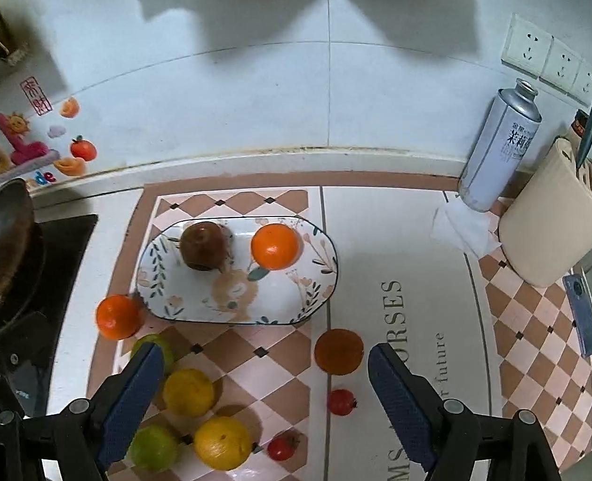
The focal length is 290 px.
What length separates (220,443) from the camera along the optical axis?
0.23 metres

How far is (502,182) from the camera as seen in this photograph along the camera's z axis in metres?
0.39

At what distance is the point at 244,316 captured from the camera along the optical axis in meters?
0.35

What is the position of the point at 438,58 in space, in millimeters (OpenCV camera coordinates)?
(208, -262, 318)

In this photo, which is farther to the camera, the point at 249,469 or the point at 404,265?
the point at 404,265

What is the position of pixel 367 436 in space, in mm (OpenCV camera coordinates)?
(90, 225, 276)

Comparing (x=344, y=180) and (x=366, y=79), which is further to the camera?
(x=344, y=180)

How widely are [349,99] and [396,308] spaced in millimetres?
306

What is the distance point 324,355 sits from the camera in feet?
0.97

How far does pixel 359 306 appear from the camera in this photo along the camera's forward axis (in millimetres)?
369

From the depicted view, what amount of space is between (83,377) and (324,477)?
1.195 ft

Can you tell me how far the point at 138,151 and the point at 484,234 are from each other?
618 mm

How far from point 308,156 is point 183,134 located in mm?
213

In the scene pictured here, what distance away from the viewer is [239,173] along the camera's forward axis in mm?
503

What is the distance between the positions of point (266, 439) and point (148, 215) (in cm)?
40.8

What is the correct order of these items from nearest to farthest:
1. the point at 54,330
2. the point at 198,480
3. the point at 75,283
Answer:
1. the point at 198,480
2. the point at 54,330
3. the point at 75,283

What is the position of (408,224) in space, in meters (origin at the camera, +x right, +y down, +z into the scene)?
(0.180, -0.028, 0.442)

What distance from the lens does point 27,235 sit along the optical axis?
1.011 ft

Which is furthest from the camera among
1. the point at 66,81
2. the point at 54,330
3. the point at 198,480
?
the point at 54,330

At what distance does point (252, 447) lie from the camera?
0.27 meters

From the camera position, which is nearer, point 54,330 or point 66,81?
point 66,81

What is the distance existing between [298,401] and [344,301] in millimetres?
142

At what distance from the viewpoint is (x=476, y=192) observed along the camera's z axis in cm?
43.2
